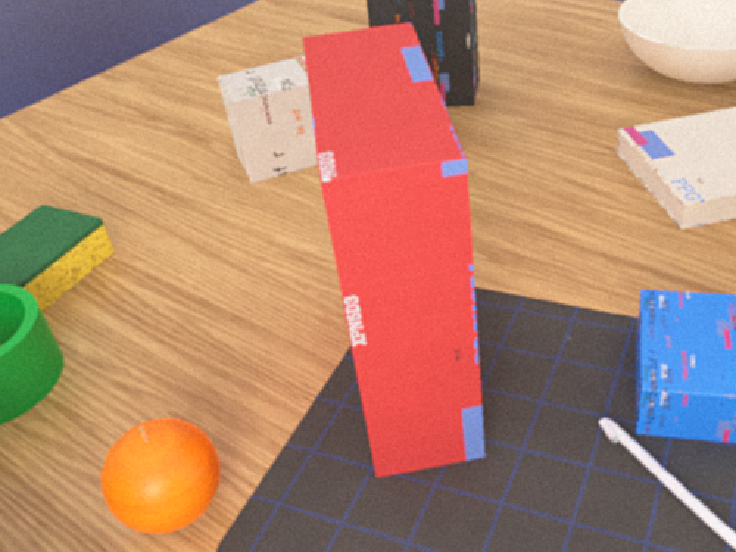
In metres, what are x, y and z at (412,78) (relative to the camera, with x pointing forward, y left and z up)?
(0.419, -0.023, 0.100)

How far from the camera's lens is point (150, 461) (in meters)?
0.44

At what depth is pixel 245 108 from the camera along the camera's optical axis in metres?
0.71

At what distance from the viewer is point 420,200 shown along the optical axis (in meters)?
0.36

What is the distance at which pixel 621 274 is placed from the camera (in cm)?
58.7

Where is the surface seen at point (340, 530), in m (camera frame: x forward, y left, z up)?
(0.451, 0.014, -0.138)

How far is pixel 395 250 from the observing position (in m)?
0.38

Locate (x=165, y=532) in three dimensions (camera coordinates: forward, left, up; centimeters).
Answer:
(45.0, 10.6, -13.6)

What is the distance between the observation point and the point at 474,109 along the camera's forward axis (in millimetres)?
812

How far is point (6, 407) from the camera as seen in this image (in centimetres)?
54.6

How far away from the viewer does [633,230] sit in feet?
2.06

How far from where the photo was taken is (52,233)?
0.66 meters

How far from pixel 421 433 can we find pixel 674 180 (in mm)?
320
